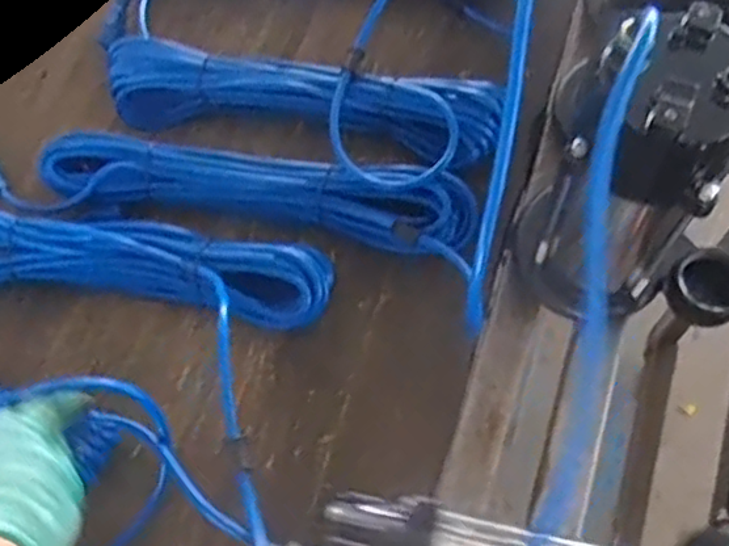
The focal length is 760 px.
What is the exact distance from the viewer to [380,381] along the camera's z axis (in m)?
0.59

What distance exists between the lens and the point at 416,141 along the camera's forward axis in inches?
25.43

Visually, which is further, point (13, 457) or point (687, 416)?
point (687, 416)

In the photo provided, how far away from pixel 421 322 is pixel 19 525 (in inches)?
12.50

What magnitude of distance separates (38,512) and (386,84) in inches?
16.21

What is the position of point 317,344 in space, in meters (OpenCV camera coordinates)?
(-0.037, 0.057, 0.607)

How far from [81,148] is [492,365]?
380mm

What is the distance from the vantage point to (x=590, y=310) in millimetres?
570

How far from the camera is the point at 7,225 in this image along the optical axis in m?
0.61

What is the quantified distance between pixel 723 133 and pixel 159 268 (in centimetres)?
40.8

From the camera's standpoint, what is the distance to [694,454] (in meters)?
1.32

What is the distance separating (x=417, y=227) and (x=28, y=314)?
1.095 feet

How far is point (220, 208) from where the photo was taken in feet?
2.10

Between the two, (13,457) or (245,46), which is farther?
(245,46)

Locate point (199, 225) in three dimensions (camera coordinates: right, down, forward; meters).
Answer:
(-0.139, -0.041, 0.644)

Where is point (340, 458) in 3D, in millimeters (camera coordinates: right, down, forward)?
(-18, 137, 562)

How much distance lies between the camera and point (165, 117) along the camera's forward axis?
0.68 m

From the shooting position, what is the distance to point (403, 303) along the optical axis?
23.94 inches

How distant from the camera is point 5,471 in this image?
16.49 inches

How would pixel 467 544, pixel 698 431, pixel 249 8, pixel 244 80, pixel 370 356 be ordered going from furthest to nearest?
pixel 698 431, pixel 249 8, pixel 244 80, pixel 370 356, pixel 467 544

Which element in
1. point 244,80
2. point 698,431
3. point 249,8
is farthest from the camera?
point 698,431

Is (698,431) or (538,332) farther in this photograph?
(698,431)

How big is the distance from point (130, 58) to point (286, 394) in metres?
0.33
